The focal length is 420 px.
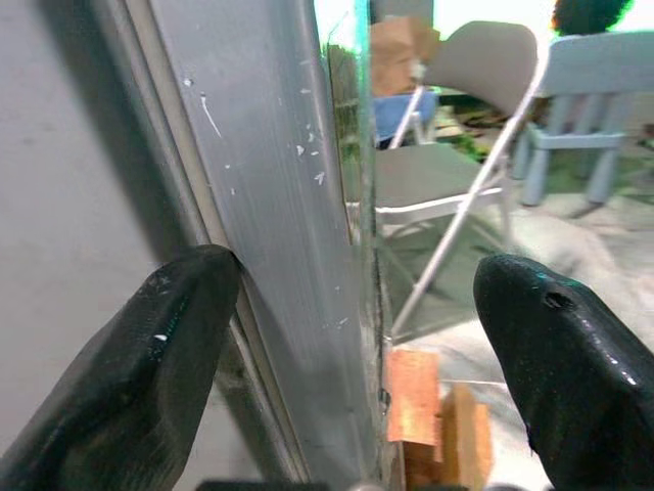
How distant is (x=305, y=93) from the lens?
8.0 cm

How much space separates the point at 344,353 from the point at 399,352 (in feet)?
2.528

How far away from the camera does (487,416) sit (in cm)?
89.9

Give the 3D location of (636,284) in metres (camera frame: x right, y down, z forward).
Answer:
(0.733, 0.094, 0.991)

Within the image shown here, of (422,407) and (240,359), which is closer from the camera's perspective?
(240,359)

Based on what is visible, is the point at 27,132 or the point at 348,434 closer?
the point at 27,132

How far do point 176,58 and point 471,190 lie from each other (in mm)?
888

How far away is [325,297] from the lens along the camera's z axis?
10.9cm

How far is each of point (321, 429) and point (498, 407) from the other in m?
0.895

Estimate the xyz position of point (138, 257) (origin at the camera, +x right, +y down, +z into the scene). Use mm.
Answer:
(-47, 3, 102)

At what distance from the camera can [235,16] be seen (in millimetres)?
74

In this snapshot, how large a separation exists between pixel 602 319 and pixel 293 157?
62 millimetres

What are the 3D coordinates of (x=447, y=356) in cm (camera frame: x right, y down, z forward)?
(27.0, 25.6, 95.8)

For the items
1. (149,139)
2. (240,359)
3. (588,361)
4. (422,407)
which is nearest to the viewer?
(588,361)

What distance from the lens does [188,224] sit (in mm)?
98

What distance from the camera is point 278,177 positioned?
0.088m

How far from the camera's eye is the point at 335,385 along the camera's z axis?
14.1 centimetres

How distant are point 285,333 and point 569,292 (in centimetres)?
7.1

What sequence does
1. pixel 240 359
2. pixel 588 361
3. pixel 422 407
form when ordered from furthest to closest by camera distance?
1. pixel 422 407
2. pixel 240 359
3. pixel 588 361

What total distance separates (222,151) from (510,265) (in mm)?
66

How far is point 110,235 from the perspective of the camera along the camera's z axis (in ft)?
0.316

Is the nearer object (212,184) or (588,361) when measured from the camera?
(588,361)

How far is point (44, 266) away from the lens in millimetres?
96
